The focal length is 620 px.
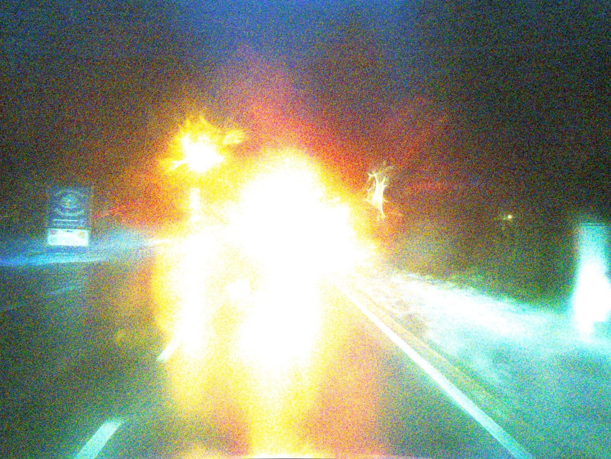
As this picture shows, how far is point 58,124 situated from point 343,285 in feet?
121

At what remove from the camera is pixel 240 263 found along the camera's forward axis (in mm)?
17240

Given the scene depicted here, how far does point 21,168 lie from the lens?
154ft

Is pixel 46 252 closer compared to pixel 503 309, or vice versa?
pixel 503 309

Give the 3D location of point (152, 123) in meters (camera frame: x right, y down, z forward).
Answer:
(-11.59, -7.67, 46.43)

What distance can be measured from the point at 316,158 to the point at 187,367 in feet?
217

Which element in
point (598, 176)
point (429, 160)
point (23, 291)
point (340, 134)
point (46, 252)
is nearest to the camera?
point (23, 291)

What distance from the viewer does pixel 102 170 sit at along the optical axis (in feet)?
140

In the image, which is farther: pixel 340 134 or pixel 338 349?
pixel 340 134

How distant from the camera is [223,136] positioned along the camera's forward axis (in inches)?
1751

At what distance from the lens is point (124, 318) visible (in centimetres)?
985

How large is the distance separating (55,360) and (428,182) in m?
35.5

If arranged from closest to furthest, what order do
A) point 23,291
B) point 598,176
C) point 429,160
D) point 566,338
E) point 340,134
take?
point 566,338 → point 23,291 → point 598,176 → point 429,160 → point 340,134

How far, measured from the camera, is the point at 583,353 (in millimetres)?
5897

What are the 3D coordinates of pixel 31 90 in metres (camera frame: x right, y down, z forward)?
(-20.69, -9.95, 45.92)

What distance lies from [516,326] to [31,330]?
22.2 feet

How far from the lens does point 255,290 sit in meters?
14.3

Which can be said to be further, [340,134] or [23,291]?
[340,134]

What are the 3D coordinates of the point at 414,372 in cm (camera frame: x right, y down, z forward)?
(116, 145, 658)

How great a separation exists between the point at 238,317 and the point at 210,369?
3.69 metres

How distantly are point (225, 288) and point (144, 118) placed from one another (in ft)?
105

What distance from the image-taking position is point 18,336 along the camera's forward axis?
820 cm

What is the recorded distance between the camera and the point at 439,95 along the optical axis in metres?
20.4
